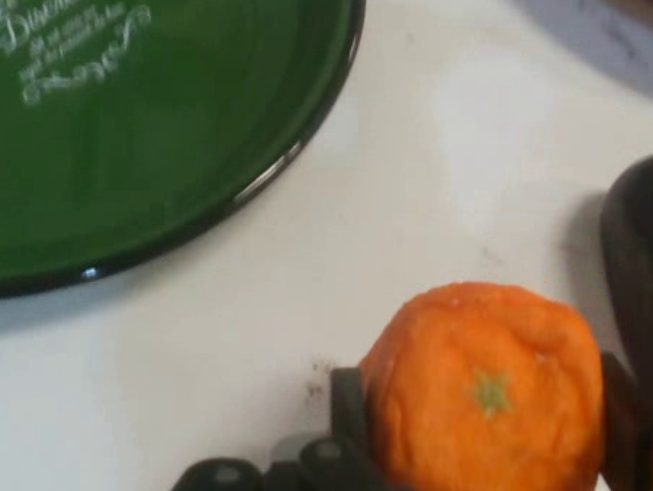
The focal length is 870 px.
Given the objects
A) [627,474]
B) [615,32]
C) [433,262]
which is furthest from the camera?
[615,32]

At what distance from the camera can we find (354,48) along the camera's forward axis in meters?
0.28

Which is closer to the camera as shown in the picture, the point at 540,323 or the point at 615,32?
the point at 540,323

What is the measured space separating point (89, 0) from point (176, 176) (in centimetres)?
7.8

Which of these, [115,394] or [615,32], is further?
[615,32]

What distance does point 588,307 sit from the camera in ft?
0.89

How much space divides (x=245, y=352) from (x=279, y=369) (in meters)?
0.01

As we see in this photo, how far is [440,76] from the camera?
307 mm

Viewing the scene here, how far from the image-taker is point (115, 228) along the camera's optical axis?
26.7 centimetres

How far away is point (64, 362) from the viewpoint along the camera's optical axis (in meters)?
0.25

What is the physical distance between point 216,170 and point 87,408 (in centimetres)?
8.3

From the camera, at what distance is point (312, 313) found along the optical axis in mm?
265

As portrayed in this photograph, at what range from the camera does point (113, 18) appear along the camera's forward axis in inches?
12.06

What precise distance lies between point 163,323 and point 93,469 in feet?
0.15

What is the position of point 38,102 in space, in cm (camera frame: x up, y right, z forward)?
(4.7, -9.5, 29.1)

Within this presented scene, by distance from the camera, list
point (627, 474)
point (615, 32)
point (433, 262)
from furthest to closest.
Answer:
point (615, 32)
point (433, 262)
point (627, 474)

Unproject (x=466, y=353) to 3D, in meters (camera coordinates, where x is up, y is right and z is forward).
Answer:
(-0.020, 0.026, 0.163)

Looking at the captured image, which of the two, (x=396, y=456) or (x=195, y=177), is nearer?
(x=396, y=456)

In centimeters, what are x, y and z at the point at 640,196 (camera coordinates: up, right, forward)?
(1.4, 9.1, 25.8)

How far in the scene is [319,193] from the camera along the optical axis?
284 mm

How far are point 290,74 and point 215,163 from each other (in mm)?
38

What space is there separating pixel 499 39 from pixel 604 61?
0.04 meters

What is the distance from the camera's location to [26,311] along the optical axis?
0.854ft
